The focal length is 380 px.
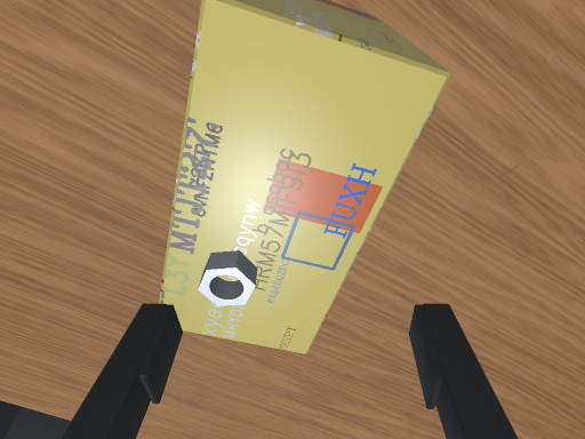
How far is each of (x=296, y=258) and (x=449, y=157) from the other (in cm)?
10.6

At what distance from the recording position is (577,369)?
0.853 ft

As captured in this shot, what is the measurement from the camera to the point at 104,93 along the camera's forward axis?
0.156 m

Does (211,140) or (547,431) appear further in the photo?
(547,431)

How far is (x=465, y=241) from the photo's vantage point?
198 millimetres

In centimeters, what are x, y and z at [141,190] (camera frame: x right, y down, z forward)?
(-7.2, -1.4, 18.2)

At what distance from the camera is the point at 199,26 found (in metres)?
0.069

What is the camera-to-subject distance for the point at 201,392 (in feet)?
0.913

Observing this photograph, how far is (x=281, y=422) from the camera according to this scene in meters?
0.301

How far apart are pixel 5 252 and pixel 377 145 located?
0.212 m

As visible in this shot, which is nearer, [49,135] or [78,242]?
[49,135]

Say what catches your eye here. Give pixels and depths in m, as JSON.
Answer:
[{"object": "box", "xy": [288, 158], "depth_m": 0.084}, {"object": "nut", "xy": [225, 287], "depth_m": 0.102}]

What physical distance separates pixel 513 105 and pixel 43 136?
19.9 cm

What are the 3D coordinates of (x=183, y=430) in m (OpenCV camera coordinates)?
(-0.088, 0.170, 0.309)

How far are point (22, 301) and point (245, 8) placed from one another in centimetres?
23.4

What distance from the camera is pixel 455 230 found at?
0.194 meters

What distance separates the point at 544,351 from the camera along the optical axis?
0.817 feet

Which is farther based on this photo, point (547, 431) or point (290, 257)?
point (547, 431)
